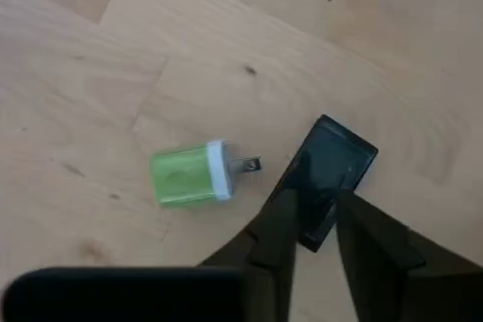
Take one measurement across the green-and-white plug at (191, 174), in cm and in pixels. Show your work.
True size: about 5.6 cm
Edge pixels: (152, 180), (261, 164)
Size in the image = sqrt((261 - 152)^2 + (180 - 164)^2) = 110 px
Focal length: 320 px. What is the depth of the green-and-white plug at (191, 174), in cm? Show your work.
Depth = focal length * true size / size in the image = 320 * 5.6 / 110 = 16.3 cm
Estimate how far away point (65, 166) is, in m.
0.175
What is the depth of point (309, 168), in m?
0.165
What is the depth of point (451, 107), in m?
0.187
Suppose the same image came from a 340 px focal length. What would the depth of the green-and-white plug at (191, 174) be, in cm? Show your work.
Depth = focal length * true size / size in the image = 340 * 5.6 / 110 = 17.3 cm
